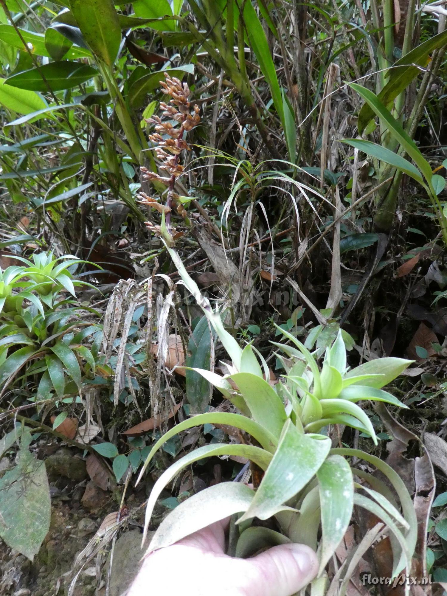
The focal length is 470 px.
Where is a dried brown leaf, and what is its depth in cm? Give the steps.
Position in the image: (173, 354)
Edges: (169, 335), (182, 376)
Size in the image = √((182 − 169)² + (376 − 335)²) = 43 px
True size ≈ 6.1 cm
Distance from the camera = focal length × true size / size in the image = 470 × 6.1 / 43 = 66.7 cm
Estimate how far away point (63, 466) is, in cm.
71.7
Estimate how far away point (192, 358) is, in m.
0.606
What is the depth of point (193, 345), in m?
0.622
